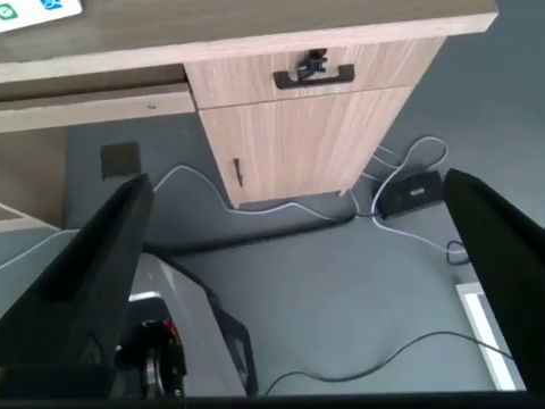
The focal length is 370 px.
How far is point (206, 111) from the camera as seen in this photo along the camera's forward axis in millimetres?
520

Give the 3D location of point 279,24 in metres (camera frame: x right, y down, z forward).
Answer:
(0.008, -0.194, 0.395)

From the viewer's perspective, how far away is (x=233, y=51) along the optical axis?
39.7cm

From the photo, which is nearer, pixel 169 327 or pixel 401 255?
pixel 169 327

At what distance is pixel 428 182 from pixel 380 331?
1.515 ft

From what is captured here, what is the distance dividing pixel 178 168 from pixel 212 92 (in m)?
0.582

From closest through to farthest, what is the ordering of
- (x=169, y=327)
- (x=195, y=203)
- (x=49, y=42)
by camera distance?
(x=49, y=42)
(x=169, y=327)
(x=195, y=203)

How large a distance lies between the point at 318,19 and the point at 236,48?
9.4 centimetres

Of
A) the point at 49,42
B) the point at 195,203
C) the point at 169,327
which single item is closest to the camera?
the point at 49,42

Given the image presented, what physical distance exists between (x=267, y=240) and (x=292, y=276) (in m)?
0.128

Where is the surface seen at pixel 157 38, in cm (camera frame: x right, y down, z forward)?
(-12.0, -17.5, 38.3)

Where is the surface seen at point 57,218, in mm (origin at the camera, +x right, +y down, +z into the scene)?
(-586, 38, 996)

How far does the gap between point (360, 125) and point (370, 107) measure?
2.34 inches

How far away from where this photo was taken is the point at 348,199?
1124 mm

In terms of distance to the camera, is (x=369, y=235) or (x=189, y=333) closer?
(x=189, y=333)

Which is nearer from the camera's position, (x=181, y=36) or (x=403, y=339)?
(x=181, y=36)

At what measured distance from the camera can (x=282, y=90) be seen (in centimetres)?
49.3

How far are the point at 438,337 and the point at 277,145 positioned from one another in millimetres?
738

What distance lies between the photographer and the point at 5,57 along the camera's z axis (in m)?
0.373

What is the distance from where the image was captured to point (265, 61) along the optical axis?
0.440m

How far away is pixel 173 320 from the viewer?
2.562 feet

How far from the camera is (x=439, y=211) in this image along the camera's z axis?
112.5 centimetres

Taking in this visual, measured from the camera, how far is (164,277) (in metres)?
0.799
